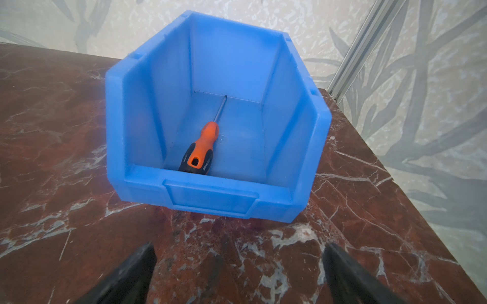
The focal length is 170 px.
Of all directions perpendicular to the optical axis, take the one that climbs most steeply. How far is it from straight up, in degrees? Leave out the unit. 45
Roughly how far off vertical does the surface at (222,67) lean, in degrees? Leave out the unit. 1
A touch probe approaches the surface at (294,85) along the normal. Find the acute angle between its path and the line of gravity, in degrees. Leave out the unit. 89
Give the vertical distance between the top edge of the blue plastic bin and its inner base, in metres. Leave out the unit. 0.110
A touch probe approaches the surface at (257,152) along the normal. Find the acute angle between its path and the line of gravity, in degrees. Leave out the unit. 0
